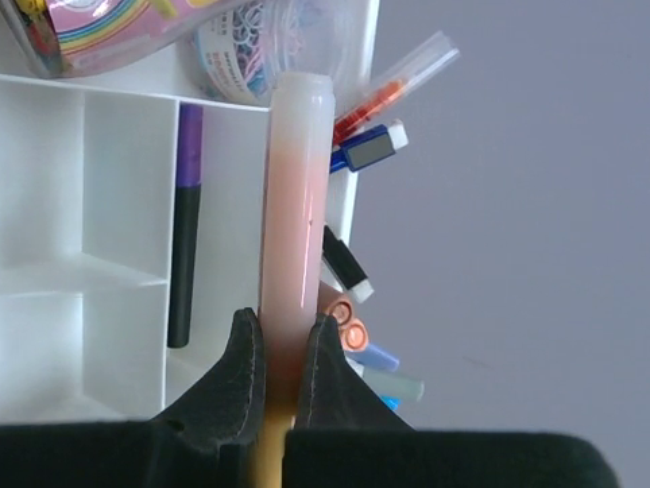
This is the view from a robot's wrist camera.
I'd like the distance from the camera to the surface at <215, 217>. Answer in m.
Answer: 0.227 metres
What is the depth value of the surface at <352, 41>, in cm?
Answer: 24.4 centimetres
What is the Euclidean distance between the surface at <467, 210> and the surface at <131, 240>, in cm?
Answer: 26.2 centimetres
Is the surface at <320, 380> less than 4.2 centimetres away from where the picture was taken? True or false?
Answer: false
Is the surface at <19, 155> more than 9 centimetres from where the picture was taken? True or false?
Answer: true
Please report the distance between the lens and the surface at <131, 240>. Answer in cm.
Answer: 19.0 centimetres
